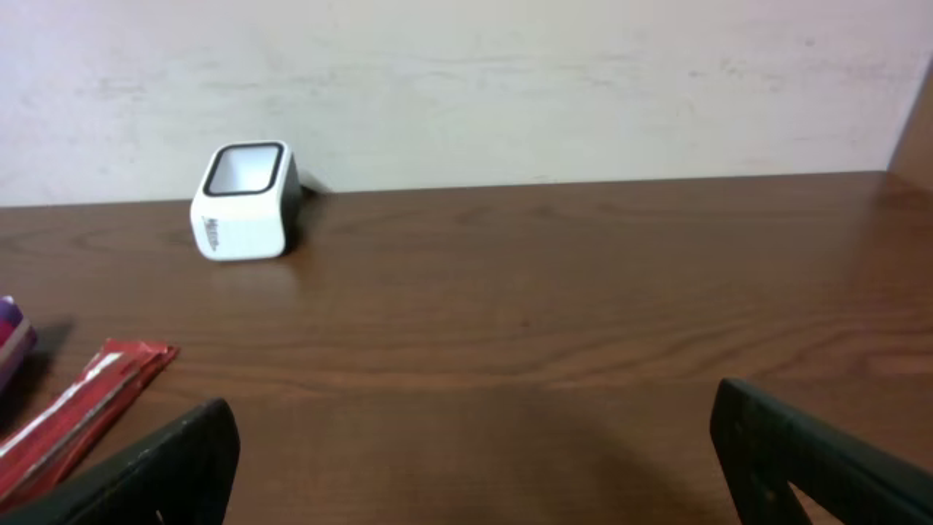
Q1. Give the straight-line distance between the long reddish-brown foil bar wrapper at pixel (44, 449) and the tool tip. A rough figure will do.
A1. 300 millimetres.

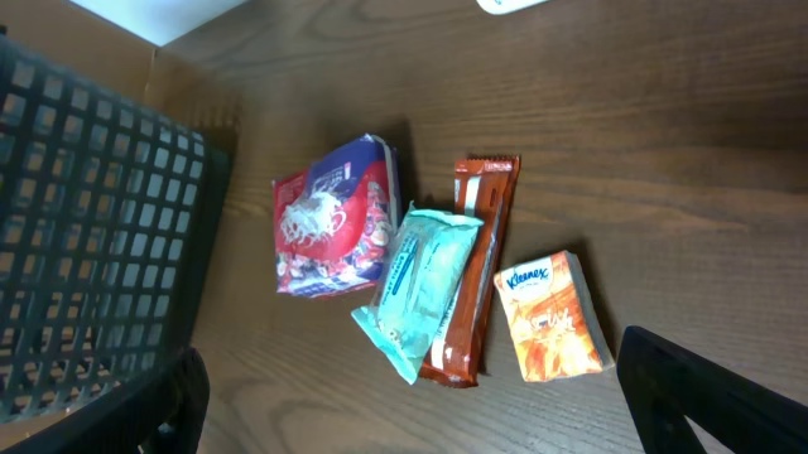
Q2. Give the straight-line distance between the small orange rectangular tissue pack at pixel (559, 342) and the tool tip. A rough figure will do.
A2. 184 millimetres.

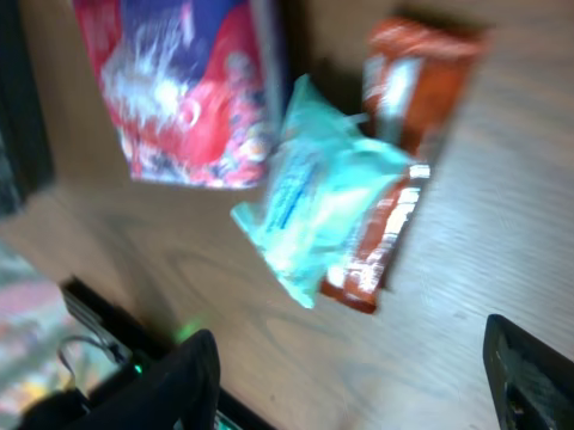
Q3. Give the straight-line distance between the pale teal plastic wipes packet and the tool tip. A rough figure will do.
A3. 114 millimetres.

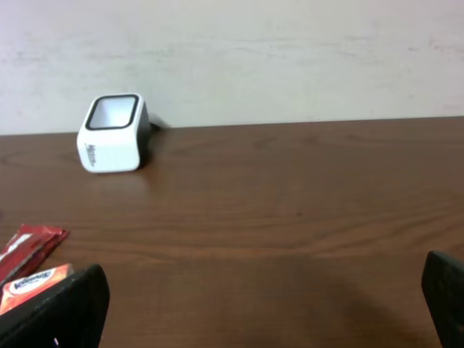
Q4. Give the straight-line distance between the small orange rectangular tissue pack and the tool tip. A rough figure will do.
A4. 266 millimetres.

